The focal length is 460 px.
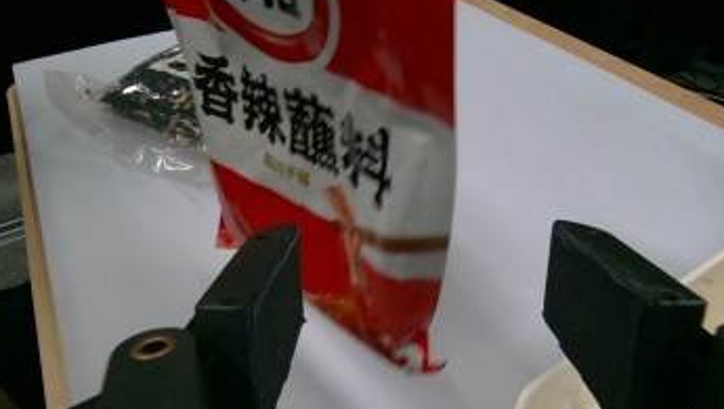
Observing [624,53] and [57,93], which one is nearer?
[57,93]

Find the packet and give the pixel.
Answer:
(330, 149)

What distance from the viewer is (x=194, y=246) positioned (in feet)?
0.983

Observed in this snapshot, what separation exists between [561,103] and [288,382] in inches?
13.33

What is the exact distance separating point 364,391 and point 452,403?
0.044 meters

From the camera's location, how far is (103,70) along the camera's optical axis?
18.51 inches

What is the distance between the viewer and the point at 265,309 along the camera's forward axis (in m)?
0.073

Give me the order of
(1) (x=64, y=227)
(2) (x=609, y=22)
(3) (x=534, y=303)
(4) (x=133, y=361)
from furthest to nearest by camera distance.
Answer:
(2) (x=609, y=22), (1) (x=64, y=227), (3) (x=534, y=303), (4) (x=133, y=361)

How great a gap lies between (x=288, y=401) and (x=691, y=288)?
20.0cm

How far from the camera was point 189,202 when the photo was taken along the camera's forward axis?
331 mm

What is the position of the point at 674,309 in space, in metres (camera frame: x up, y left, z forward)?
(-0.015, -0.046, 0.064)

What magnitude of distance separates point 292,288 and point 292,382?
0.159 m

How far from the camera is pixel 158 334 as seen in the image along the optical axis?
0.067 meters

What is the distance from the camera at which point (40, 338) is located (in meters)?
0.272

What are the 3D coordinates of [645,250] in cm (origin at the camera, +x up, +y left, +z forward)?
(-3.0, -18.2, 28.2)

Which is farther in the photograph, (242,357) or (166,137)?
(166,137)

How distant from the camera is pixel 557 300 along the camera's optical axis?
9.1 cm

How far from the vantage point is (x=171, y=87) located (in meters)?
0.395
